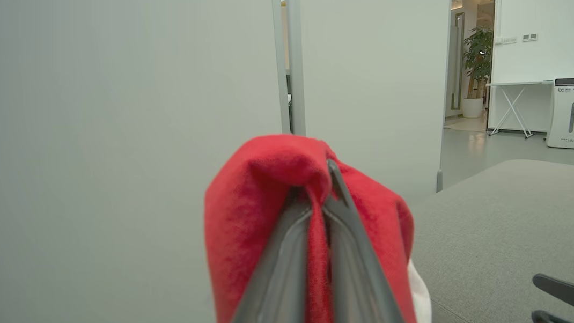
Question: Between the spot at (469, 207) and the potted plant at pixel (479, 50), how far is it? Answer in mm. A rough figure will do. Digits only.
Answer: 4297

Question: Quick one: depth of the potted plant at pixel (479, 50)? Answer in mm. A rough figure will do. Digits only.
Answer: 3655

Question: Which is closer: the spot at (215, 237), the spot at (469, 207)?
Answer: spot at (215, 237)

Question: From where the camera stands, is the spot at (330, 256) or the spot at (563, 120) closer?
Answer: spot at (330, 256)

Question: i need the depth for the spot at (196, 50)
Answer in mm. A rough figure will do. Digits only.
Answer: 594

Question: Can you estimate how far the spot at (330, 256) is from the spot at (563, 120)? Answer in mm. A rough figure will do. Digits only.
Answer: 3743

